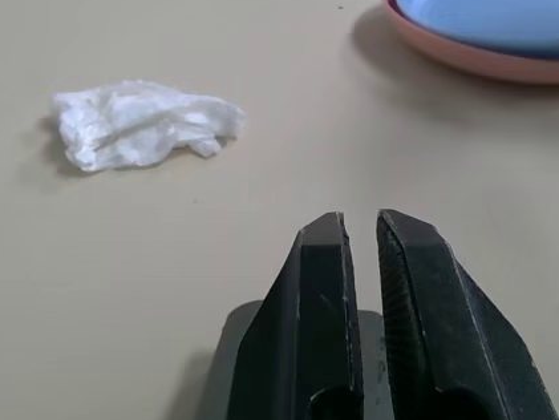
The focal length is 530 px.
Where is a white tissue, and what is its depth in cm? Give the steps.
Location: (128, 122)
Endpoints: (62, 134), (238, 108)
Span in pixels = sqrt((238 - 62)^2 + (134 - 108)^2) = 178 px
Actual span: about 9.5 cm
Distance from the camera = focal length * actual span / span in pixels = 530 * 9.5 / 178 = 28.3 cm
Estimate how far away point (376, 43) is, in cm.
38.6
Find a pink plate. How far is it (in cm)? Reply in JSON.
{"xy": [469, 59], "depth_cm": 32.9}
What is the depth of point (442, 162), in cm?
27.8
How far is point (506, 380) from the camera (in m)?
0.061
